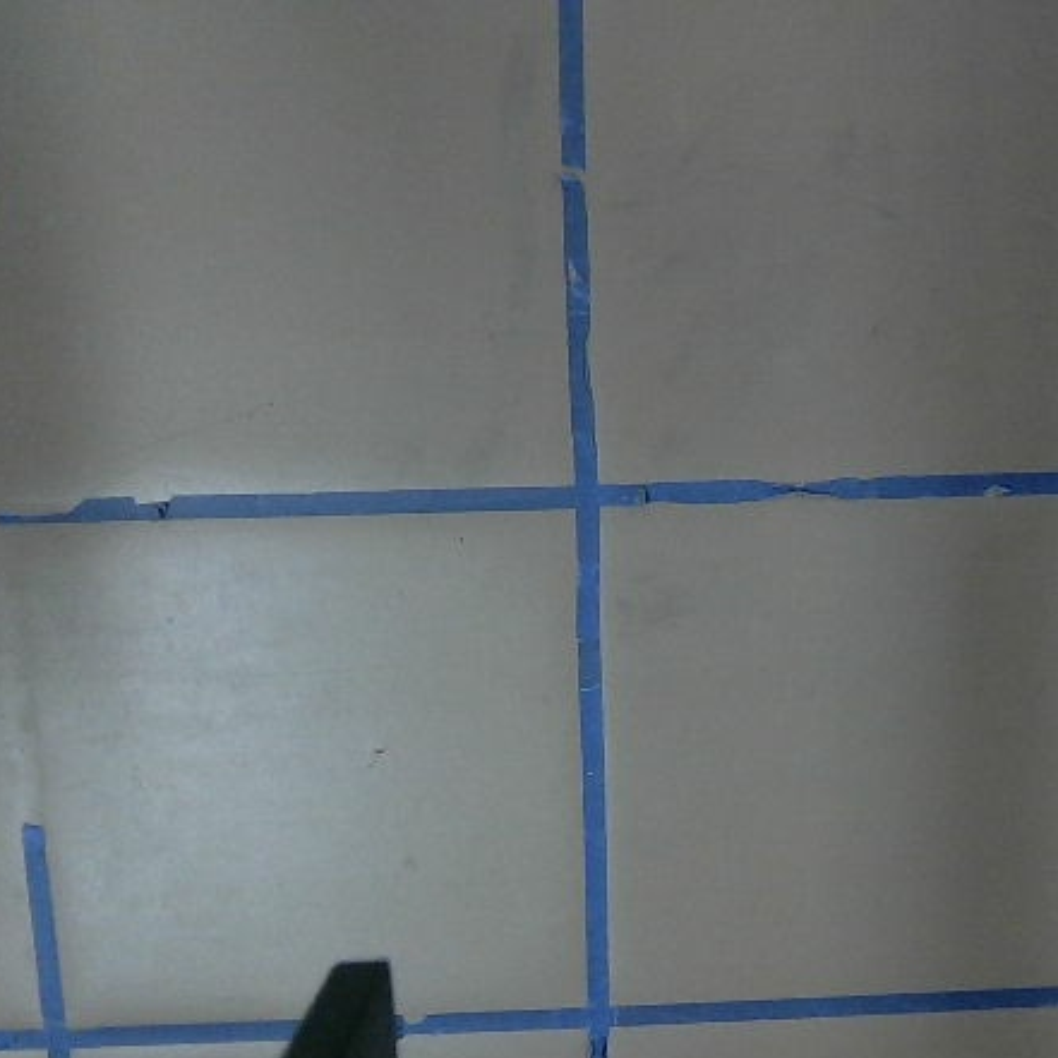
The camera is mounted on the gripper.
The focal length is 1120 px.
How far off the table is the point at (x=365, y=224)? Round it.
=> Roughly 0 cm
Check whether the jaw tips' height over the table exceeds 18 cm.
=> Yep
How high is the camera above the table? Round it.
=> Roughly 48 cm
